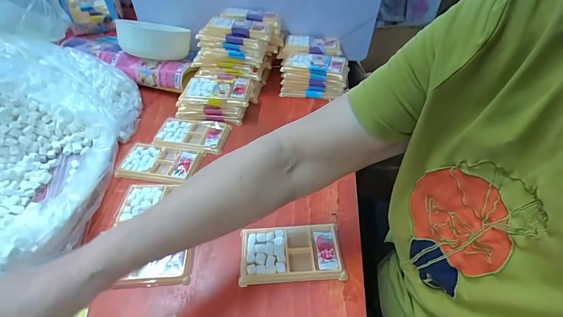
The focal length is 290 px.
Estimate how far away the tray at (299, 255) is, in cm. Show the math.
Edge pixels: (240, 258), (340, 251)
Physical size ~ 13.7 cm
Size in pixels = sqrt((340 - 240)**2 + (258 - 251)**2) = 100 px
Depth = focal length * physical size / size in pixels = 290 * 13.7 / 100 = 39.7 cm
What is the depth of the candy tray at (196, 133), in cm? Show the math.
Edge pixels: (159, 128), (226, 139)
Physical size ~ 13.2 cm
Size in pixels = sqrt((226 - 159)**2 + (139 - 128)**2) = 68 px
Depth = focal length * physical size / size in pixels = 290 * 13.2 / 68 = 56.3 cm
